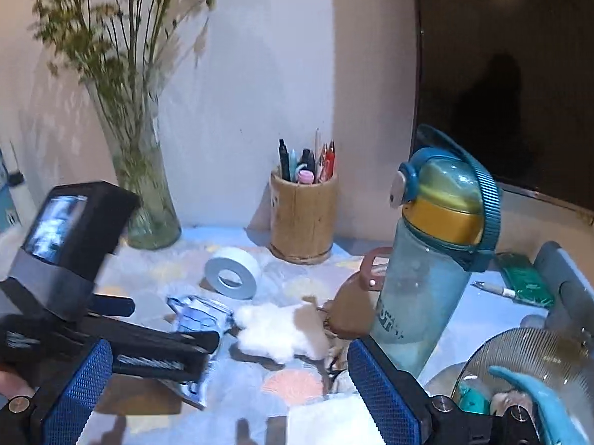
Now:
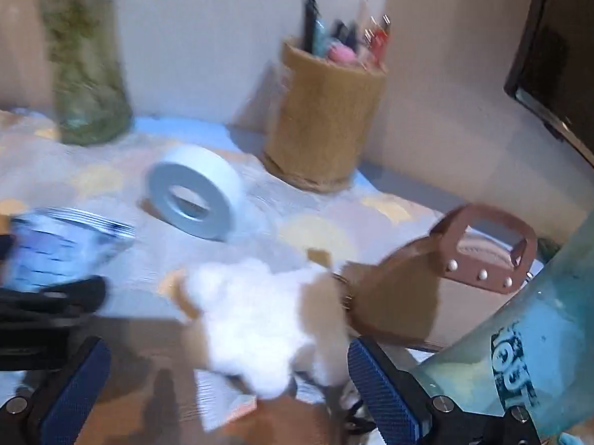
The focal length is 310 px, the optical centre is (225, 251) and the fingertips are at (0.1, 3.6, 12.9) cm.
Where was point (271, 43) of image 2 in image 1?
[266, 169]
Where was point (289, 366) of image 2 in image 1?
[293, 349]
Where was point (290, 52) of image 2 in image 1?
[276, 180]
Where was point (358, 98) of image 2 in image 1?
[320, 201]
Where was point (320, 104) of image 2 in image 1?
[297, 210]
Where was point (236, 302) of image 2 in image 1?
[261, 320]
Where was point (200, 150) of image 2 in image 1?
[233, 248]
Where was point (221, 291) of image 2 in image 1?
[252, 316]
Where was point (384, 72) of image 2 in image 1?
[334, 178]
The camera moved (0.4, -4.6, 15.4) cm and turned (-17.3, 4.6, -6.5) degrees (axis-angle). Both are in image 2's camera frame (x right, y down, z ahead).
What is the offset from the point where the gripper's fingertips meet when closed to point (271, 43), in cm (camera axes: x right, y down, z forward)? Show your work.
In image 1: (266, 169)
Lens distortion: too large to triangulate
Estimated depth ≈ 24.6 cm
Right of the camera ≈ 4.4 cm
Down from the camera ≈ -20.1 cm
Offset = (right, down, depth) - fingertips = (4.4, -20.1, 24.6) - (0.1, 3.6, 12.9) = (4.3, -23.7, 11.7) cm
Is that point where the fingertips would close? no
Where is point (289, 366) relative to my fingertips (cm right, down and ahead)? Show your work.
In image 1: (293, 349)
Lens distortion: small
Corrected for the turn = (293, 349) rotated by (17.3, -4.6, 6.5) degrees = (259, 257)
Shift in y = 257 - 366 = -109 px
Pixels from centre = 257 - 251 = 6 px
Depth = (focal length · move down - pixels from centre · move ahead) / shift = (310 · (-4.6) - 6 · 15.4) / (-109) = (-1426 - 92.4) / (-109) = -1518.4 / (-109) = 13.9 cm
Right of the camera ≈ 3.0 cm
Down from the camera ≈ 5.5 cm
Offset = (right, down, depth) - fingertips = (3.0, 5.5, 13.9) - (0.1, 3.6, 12.9) = (2.9, 1.9, 1.0) cm
Is that point where the fingertips would close? no
